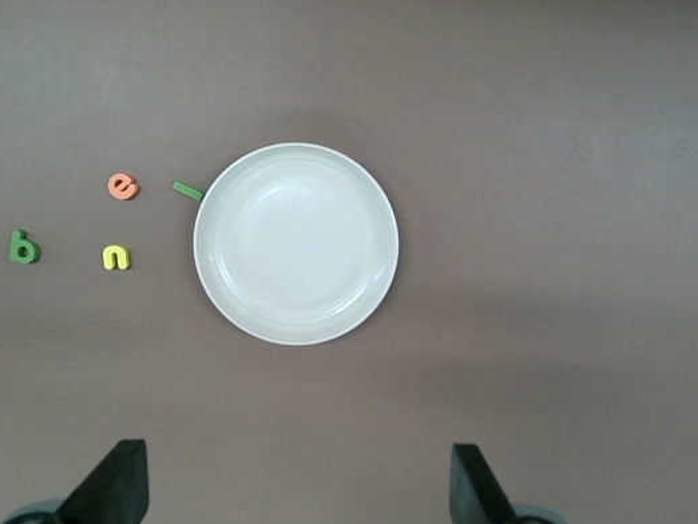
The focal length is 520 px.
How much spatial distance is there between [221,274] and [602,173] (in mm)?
398

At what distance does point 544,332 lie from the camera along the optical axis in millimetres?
549

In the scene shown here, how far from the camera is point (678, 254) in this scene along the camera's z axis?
542 millimetres

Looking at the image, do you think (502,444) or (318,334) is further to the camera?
(502,444)

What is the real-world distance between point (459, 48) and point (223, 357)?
15.40 inches

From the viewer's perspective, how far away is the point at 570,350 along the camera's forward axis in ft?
1.815

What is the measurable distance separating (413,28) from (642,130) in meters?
0.250

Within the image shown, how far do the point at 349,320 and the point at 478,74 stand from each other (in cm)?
27.3

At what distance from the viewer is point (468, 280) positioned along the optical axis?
21.20 inches

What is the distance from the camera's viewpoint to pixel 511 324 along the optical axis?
54.7 cm

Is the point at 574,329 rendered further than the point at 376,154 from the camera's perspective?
Yes

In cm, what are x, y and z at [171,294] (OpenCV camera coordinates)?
(-18.3, 3.4, 53.0)

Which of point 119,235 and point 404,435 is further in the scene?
point 404,435

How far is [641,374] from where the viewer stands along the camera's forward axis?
0.560 m

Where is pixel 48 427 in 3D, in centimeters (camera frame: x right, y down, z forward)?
(-32.5, 17.9, 54.8)

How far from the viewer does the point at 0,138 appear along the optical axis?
0.500m

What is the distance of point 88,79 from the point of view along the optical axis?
19.49 inches

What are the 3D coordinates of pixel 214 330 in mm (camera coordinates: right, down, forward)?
(-141, 72, 537)

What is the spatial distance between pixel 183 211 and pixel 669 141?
0.494 metres

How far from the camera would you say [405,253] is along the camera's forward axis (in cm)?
53.2

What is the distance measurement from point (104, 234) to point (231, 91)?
193 mm
